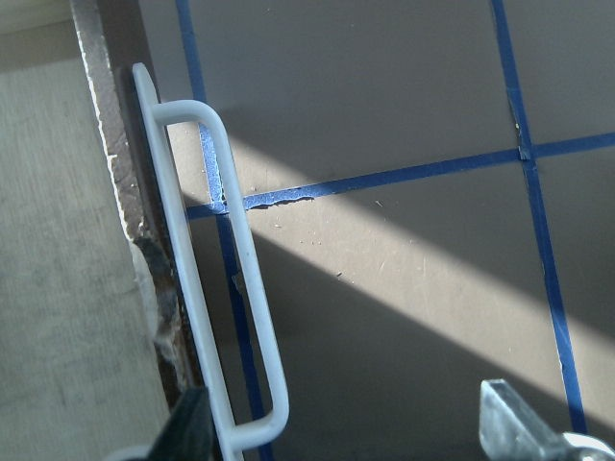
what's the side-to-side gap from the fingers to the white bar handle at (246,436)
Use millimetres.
Left: 41 mm

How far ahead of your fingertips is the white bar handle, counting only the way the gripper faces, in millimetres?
40 mm

